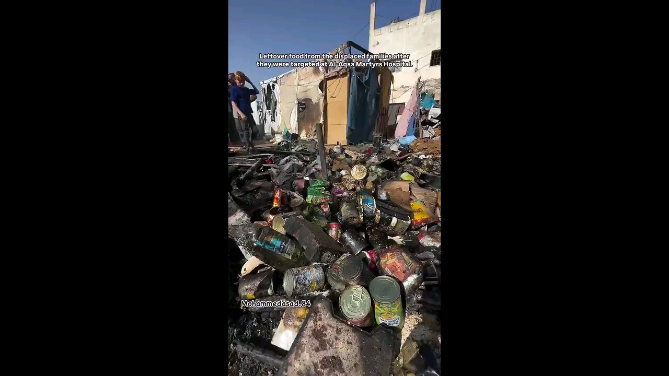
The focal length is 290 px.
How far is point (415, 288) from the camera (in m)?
2.18
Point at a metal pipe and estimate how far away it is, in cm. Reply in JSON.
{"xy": [322, 150], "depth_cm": 380.6}
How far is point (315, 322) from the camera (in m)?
1.96
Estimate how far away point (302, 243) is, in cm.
237.7
